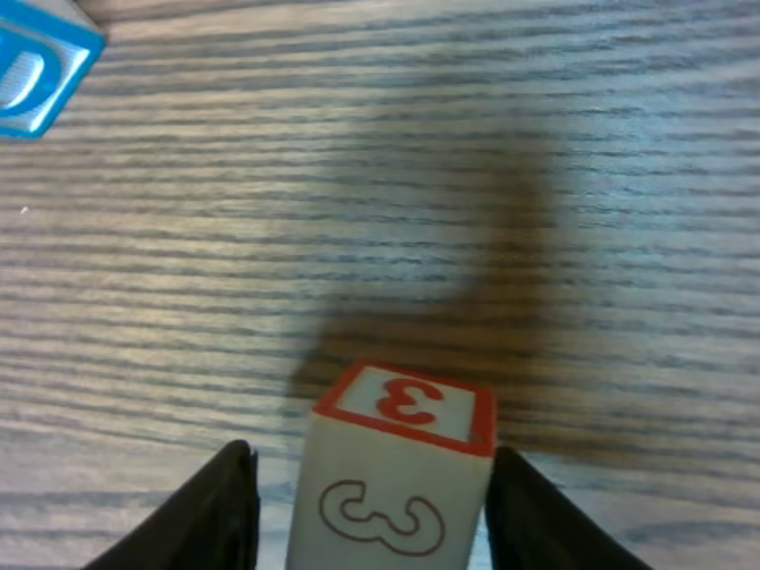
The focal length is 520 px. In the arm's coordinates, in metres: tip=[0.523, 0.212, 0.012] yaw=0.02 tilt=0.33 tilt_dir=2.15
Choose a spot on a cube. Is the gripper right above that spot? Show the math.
Cube: pixel (396, 464)
Where the gripper would land: (382, 471)
Offset right in the picture ≈ 0.004 m
Offset up in the picture ≈ 0.009 m
Picture right, in the arm's axes = (cos(yaw), sin(yaw)) = (cos(0.02), sin(0.02)) = (1.000, 0.020)
Picture up, in the arm's axes = (-sin(yaw), cos(yaw)) = (-0.020, 1.000)
Move = offset right × picture right + offset up × picture up = 0.004 × (1.000, 0.020) + 0.009 × (-0.020, 1.000) = (0.004, 0.009) m
Target = tip + move = (0.523, 0.212) + (0.004, 0.009) = (0.527, 0.221) m
Distance to move = √(0.004² + 0.009²) = 0.010 m
Lined up (within 0.02 m)? 0.010 < 0.02, so yes
